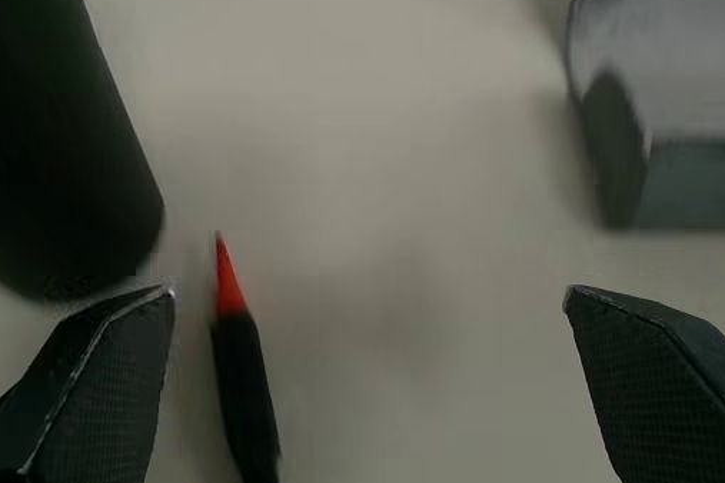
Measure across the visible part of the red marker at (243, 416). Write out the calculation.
Physical size: about 1.4 cm
Opposite edges: (224, 420), (273, 412)
Size in pixels = sqrt((273 - 224)^2 + (420 - 412)^2) = 50 px
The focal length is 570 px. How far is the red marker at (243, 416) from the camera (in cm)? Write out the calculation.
Depth = focal length * physical size / size in pixels = 570 * 1.4 / 50 = 16.0 cm
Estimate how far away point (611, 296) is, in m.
0.091
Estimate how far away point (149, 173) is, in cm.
17.9
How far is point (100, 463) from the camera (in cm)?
6.9
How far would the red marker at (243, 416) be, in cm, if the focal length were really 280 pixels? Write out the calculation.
Depth = focal length * physical size / size in pixels = 280 * 1.4 / 50 = 7.8 cm
